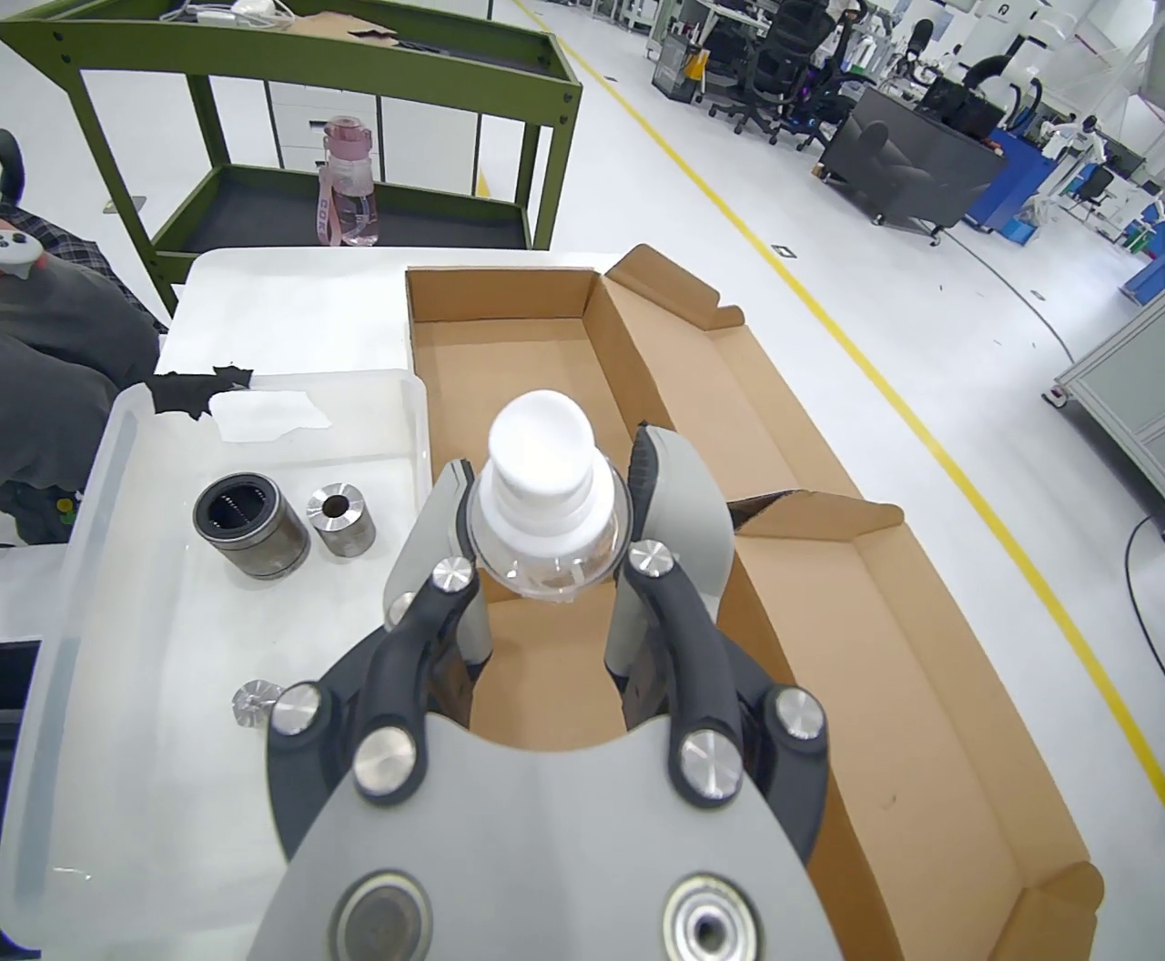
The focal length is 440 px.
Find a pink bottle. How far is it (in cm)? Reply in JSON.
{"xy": [346, 215], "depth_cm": 82.0}
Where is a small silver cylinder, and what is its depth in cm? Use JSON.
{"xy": [338, 511], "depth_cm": 31.9}
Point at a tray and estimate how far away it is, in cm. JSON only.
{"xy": [139, 829], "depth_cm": 22.6}
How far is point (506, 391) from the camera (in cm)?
45.8
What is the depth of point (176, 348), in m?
0.421
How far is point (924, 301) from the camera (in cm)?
227.9
